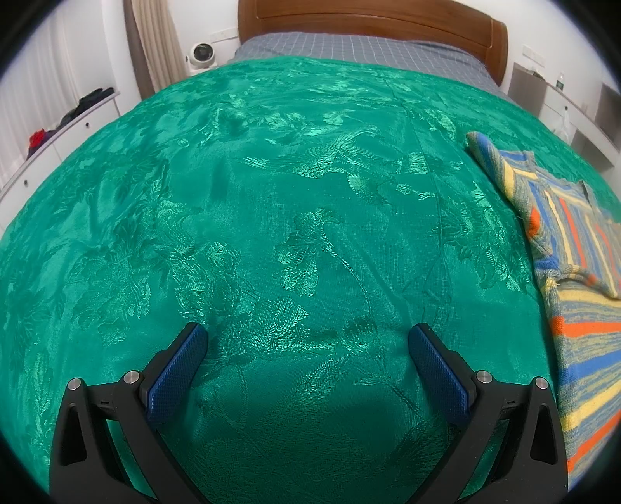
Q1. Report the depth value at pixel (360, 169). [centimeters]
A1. Around 15.2 centimeters

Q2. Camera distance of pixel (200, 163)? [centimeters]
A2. Around 16.6 centimeters

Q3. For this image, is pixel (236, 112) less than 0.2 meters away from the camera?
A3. No

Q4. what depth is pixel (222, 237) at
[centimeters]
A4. Around 11.8 centimeters

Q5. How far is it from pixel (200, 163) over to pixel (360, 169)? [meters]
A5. Around 0.122 meters

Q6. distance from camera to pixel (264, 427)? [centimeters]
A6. Around 6.9 centimeters

